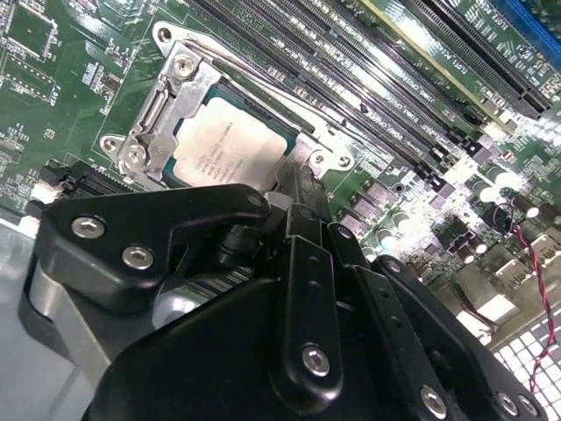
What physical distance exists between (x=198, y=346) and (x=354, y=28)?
0.430 feet

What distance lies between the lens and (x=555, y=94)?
0.15 metres

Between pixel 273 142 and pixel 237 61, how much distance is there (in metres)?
0.04

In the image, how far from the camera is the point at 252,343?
0.223 ft

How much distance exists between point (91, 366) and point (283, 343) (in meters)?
0.04

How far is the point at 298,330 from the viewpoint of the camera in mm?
67

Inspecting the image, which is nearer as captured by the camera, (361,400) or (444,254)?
(361,400)

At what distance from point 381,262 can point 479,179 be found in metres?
0.09

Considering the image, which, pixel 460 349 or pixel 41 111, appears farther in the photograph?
pixel 41 111

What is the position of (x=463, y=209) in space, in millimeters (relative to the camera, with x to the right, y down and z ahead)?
(97, 0, 181)

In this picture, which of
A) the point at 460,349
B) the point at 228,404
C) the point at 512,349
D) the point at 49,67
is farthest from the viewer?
the point at 512,349

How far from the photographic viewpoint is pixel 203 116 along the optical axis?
14.9cm

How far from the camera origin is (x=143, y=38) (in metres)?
0.14

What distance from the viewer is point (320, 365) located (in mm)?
63

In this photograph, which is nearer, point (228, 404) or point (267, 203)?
point (228, 404)

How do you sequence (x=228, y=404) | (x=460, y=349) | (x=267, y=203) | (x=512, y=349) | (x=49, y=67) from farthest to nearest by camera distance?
(x=512, y=349) → (x=49, y=67) → (x=267, y=203) → (x=460, y=349) → (x=228, y=404)

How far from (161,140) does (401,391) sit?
135mm

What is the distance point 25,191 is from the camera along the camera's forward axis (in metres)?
0.17

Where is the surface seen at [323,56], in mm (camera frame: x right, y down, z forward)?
(19, -63, 143)

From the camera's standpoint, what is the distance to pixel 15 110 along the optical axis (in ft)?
0.51

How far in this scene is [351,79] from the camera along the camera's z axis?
148mm

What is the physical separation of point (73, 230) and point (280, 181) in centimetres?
10.3

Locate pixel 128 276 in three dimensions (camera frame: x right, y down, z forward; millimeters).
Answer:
(-28, 13, 65)
